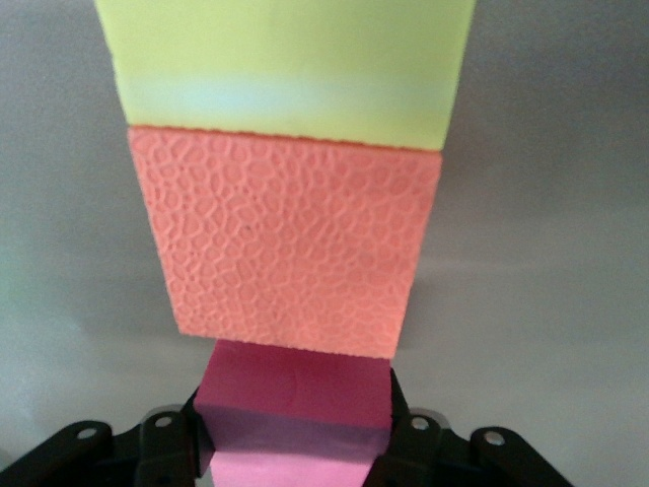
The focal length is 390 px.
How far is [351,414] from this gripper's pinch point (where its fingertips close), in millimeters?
55

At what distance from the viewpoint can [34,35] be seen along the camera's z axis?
0.119 metres

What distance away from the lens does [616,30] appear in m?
0.104

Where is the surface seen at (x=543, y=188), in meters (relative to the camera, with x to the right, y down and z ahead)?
(0.074, -0.020, 0.134)

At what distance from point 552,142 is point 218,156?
104 millimetres

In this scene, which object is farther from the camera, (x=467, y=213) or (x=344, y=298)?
(x=467, y=213)

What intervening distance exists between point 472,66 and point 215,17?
7.6cm

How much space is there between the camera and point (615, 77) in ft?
0.364

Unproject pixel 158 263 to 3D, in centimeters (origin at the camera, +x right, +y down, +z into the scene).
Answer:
(-7.5, 0.7, 17.3)

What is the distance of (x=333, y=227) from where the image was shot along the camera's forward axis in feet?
0.298

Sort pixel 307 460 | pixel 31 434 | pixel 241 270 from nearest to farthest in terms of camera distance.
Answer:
pixel 241 270 → pixel 307 460 → pixel 31 434

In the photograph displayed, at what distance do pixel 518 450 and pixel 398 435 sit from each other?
3.1 centimetres

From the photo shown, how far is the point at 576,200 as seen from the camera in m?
0.135

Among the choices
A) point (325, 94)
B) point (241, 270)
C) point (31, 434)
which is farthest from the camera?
point (31, 434)

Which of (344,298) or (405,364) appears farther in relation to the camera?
(405,364)

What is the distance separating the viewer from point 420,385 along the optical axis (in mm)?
209

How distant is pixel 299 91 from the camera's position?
0.252 ft

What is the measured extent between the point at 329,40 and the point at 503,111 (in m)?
0.072

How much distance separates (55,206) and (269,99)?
0.129 metres

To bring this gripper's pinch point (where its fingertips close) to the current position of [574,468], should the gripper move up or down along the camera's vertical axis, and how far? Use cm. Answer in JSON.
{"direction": "down", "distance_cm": 7.8}

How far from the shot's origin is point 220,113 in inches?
3.18

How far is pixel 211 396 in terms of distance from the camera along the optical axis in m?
0.116

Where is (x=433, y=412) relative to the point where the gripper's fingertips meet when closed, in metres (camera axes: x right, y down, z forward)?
(0.071, 0.032, 0.059)

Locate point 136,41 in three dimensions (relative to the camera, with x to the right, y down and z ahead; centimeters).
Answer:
(-3.7, -3.9, 7.4)

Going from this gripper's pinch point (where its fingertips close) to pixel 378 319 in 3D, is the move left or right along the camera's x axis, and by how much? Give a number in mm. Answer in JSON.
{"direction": "right", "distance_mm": 24}

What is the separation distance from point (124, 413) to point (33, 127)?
0.201m
